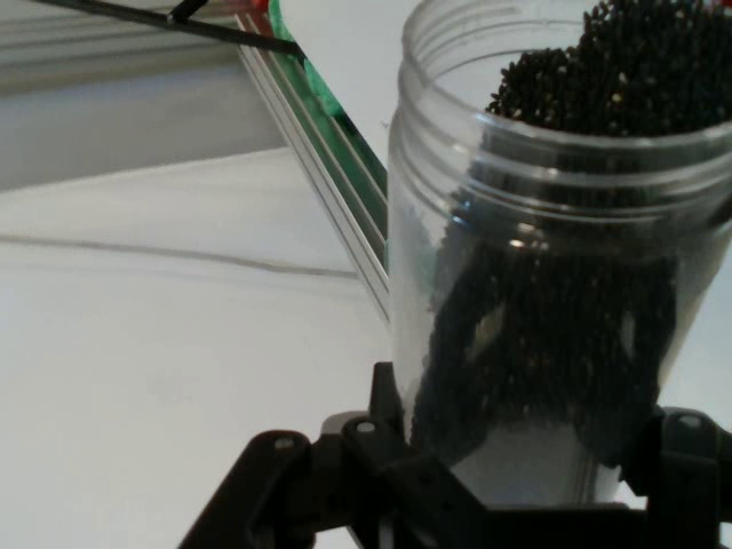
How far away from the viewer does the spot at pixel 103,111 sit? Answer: Close to 98.7 cm.
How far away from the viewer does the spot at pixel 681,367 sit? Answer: Close to 34.5 cm.
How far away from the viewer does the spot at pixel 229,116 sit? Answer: Close to 101.2 cm.
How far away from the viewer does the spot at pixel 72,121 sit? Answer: Close to 96.1 cm.
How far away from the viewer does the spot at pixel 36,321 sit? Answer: Close to 71.8 cm.
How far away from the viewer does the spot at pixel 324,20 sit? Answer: Close to 69.1 cm.
